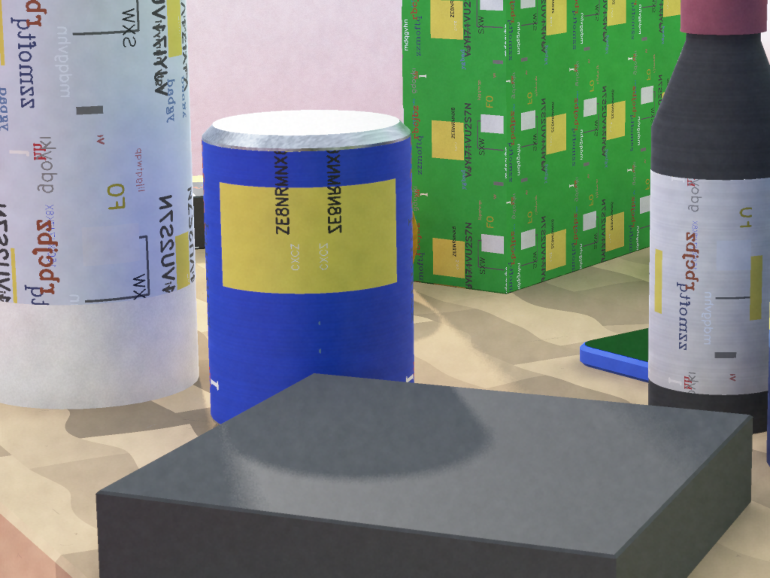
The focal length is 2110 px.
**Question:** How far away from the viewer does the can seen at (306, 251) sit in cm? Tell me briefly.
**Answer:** 71.7cm or so.

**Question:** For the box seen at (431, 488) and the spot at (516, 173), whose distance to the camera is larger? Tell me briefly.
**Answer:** Looks like the spot at (516, 173).

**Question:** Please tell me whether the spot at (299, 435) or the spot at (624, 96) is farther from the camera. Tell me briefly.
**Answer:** The spot at (624, 96) is the more distant one.

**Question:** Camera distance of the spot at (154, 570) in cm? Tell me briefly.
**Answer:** Estimated at 59.1cm.

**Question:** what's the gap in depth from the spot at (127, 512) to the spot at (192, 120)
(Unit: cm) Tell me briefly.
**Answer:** Close to 383.0cm.

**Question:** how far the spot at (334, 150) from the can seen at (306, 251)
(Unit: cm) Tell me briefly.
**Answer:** Somewhere around 3.6cm.

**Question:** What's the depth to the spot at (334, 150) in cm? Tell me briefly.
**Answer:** 71.1cm.

